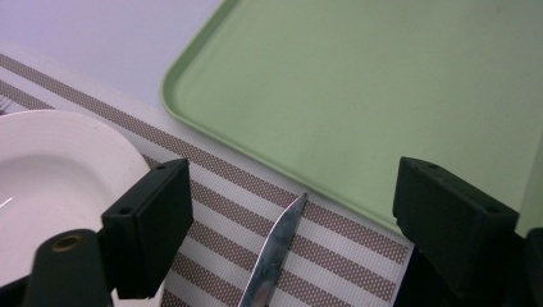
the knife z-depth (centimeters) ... 17.3
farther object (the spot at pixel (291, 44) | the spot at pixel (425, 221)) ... spot at pixel (291, 44)
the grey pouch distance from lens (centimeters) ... grey pouch not found
